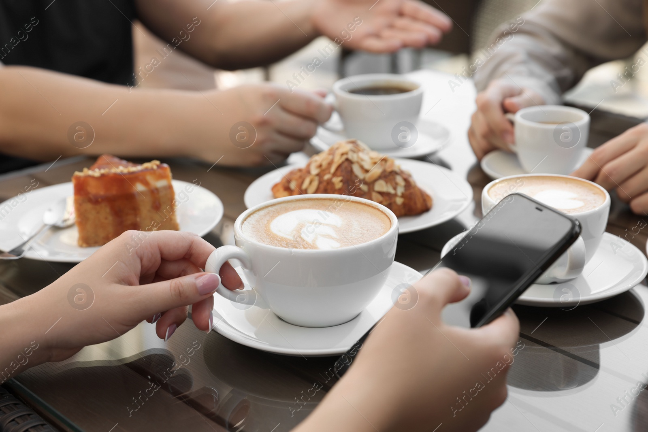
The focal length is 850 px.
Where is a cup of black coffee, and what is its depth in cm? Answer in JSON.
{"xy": [379, 109], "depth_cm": 76.7}
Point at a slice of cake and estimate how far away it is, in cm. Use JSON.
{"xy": [122, 198], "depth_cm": 63.0}
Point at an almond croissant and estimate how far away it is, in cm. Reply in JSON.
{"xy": [356, 178], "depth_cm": 65.4}
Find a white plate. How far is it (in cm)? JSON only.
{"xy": [424, 177], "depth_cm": 69.2}
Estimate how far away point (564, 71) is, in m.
0.90
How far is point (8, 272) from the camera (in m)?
0.60
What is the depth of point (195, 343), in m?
0.52
